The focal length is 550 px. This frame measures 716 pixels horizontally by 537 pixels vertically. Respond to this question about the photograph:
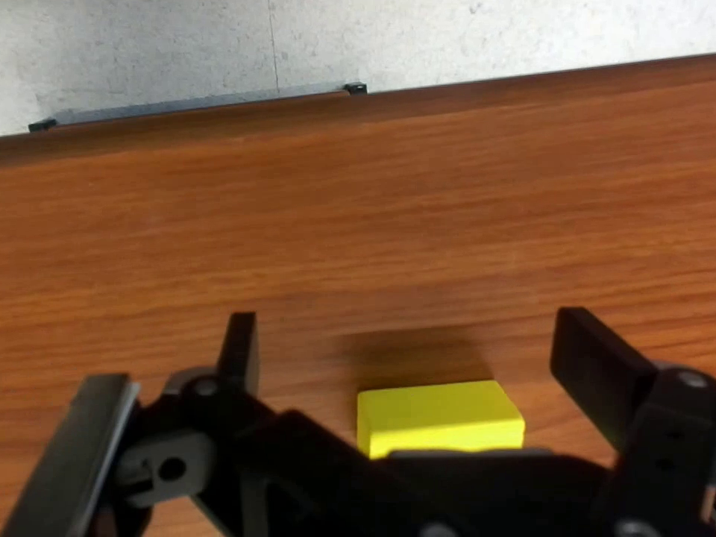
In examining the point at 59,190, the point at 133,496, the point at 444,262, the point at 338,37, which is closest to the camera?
the point at 133,496

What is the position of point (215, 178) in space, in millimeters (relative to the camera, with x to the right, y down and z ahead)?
(-51, -32, 194)

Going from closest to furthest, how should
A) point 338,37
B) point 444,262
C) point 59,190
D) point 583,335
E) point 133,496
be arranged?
point 133,496 < point 583,335 < point 59,190 < point 444,262 < point 338,37

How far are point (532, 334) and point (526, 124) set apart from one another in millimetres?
88

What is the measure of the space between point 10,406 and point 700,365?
0.979ft

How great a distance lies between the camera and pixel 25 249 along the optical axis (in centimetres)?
19.2

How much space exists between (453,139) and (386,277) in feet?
0.190

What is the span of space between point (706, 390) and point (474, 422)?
4.36 inches

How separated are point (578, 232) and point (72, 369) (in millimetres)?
209

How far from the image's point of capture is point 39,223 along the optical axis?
190 mm

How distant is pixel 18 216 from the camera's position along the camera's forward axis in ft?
0.615

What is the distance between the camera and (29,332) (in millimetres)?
204

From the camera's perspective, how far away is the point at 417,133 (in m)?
0.199

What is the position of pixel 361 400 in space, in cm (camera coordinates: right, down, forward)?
(0.1, 5.6, 23.4)

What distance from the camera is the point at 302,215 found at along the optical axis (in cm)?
20.4

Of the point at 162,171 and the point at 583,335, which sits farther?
the point at 162,171

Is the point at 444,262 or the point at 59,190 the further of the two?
the point at 444,262

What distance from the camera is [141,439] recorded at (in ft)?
0.342

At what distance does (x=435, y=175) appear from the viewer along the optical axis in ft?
0.676

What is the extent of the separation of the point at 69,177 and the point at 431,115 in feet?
0.425

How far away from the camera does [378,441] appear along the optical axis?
21.5 cm

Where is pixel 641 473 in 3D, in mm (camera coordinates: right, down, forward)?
(41, 30, 84)
